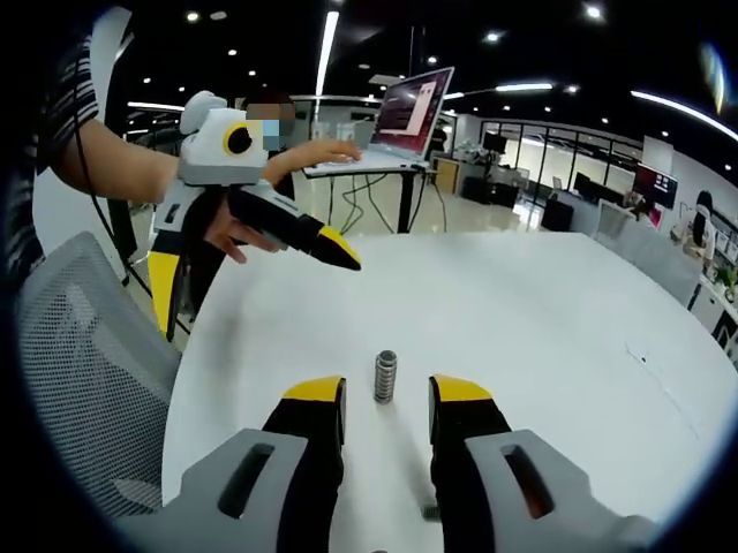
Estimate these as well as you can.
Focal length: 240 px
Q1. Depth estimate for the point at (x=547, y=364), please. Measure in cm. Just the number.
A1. 21.8

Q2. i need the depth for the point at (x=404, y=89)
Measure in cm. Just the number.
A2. 55.8

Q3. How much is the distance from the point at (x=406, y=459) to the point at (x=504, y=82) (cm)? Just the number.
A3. 556.0

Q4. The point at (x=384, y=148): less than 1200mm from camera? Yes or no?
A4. yes

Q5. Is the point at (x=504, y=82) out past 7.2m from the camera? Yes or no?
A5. no

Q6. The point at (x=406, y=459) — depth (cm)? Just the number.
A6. 14.0

